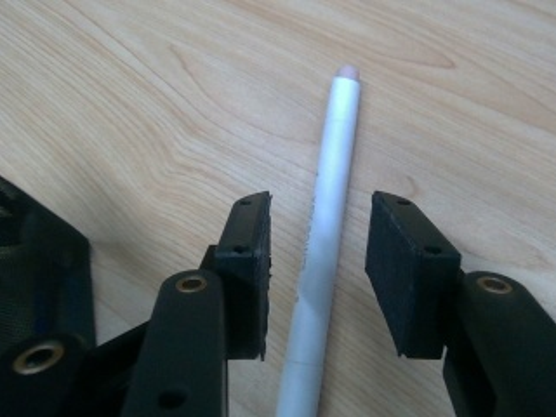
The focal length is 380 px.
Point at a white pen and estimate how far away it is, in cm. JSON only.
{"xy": [297, 395], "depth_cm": 11.5}
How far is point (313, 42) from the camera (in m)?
0.182
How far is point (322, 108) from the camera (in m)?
0.167
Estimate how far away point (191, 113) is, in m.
0.174
